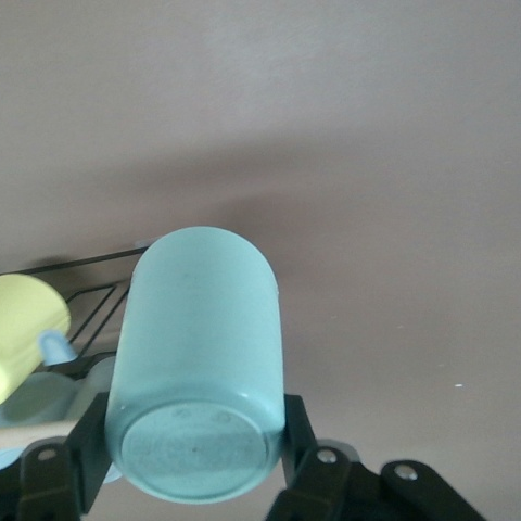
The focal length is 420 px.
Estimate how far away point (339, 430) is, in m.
0.476
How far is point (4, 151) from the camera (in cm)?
38.0
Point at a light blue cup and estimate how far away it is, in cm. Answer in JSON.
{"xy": [197, 411], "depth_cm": 11.9}
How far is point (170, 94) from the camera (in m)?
0.358
